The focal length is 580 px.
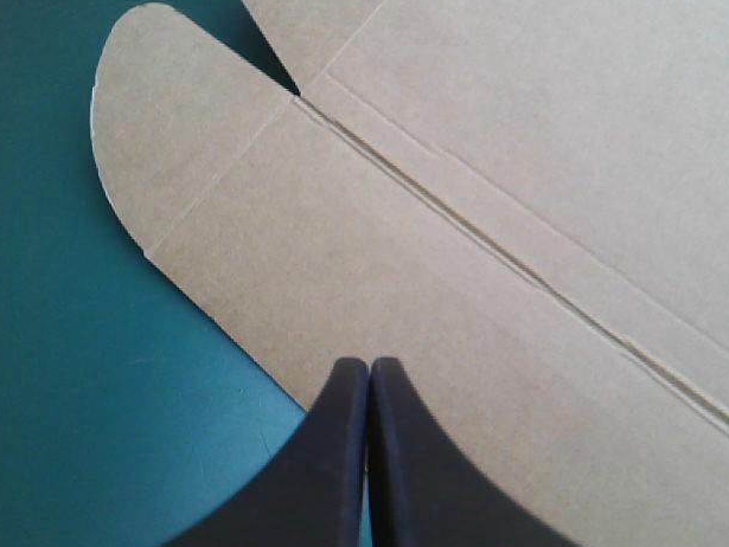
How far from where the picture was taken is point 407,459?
3.25 inches

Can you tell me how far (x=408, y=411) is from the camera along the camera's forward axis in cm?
9.6

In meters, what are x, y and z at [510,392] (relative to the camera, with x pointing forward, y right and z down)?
(0.245, 0.060, 0.049)

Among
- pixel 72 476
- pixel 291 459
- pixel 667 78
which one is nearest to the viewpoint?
pixel 291 459

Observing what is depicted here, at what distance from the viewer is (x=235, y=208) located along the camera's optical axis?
27.3cm

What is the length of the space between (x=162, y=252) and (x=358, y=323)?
0.09m

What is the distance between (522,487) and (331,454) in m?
0.17

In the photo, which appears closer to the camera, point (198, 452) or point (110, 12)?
point (198, 452)

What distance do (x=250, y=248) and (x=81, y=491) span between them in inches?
4.53

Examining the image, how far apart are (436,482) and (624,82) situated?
295 millimetres

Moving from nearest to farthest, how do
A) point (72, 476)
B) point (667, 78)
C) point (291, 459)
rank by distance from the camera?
point (291, 459), point (72, 476), point (667, 78)

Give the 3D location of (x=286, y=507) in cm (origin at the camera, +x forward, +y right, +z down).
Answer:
(7.0, -0.9, 2.7)

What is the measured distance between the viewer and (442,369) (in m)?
0.25

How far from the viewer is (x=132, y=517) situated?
0.22 metres

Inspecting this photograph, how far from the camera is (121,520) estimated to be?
0.719 feet

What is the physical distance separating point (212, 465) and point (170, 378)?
4.0cm

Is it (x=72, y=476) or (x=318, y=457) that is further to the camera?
(x=72, y=476)

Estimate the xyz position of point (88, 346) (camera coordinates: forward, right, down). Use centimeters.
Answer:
(24.5, -11.4, 3.0)

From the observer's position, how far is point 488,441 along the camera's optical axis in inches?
9.33

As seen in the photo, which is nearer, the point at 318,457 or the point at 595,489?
the point at 318,457

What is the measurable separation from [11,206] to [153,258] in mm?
72

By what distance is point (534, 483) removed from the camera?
23.1 cm

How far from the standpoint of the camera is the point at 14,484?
0.731ft
